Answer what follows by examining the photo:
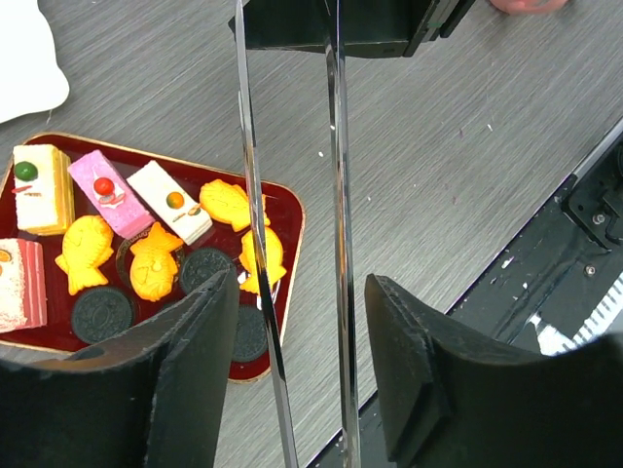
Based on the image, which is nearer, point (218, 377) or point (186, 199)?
point (218, 377)

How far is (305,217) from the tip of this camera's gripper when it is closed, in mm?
184

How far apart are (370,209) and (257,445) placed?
0.23 metres

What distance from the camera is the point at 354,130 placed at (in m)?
0.37

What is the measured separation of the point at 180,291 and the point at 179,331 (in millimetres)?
241

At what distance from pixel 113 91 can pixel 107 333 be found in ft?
0.70

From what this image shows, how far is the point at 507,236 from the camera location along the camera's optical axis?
383mm

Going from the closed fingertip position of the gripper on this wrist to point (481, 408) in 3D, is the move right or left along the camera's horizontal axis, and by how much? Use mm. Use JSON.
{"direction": "right", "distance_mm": 28}

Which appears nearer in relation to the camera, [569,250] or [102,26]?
[102,26]

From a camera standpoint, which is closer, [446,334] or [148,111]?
[446,334]

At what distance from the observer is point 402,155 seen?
1.239 ft

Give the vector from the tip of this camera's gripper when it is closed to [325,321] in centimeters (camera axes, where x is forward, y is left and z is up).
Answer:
(18.9, -1.5, -5.7)

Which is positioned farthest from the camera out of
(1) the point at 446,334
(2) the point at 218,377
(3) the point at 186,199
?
(3) the point at 186,199

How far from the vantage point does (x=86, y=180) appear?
0.29 m

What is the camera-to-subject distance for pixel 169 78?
35.1 cm

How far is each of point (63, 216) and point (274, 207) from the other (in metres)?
0.17

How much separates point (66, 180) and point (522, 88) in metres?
0.46

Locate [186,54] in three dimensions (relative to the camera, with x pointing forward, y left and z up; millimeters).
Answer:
(358, 119, 172)

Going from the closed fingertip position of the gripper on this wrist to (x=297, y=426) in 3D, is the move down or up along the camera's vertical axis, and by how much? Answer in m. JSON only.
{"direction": "down", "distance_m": 0.142}

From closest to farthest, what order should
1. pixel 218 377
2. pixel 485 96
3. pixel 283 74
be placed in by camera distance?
pixel 218 377, pixel 283 74, pixel 485 96

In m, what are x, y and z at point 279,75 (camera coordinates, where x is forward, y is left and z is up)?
(0.370, 0.032, 0.156)

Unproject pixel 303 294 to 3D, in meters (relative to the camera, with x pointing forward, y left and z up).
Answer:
(0.339, 0.008, -0.052)

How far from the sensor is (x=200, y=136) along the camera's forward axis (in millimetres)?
347

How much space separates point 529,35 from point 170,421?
52.1 centimetres

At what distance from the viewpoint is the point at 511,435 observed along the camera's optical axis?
53mm

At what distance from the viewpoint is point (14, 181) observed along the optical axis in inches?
11.81

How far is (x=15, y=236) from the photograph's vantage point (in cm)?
30.2
